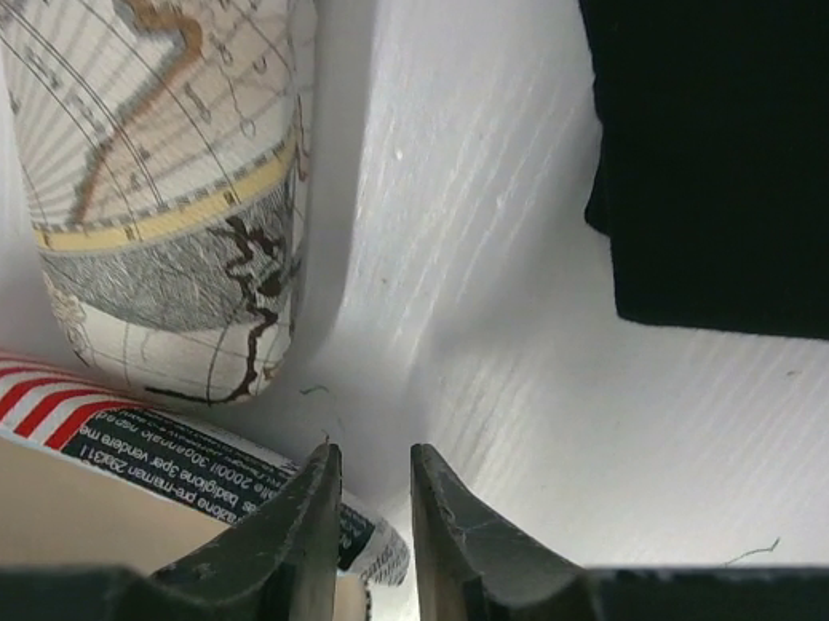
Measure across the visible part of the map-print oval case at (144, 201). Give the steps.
Actual size ≈ 6.1 cm
Edge pixels: (27, 201), (304, 201)
Size in pixels = 304 − 27 = 277 px
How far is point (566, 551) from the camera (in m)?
0.192
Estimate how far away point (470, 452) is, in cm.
18.3
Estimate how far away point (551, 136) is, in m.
0.139
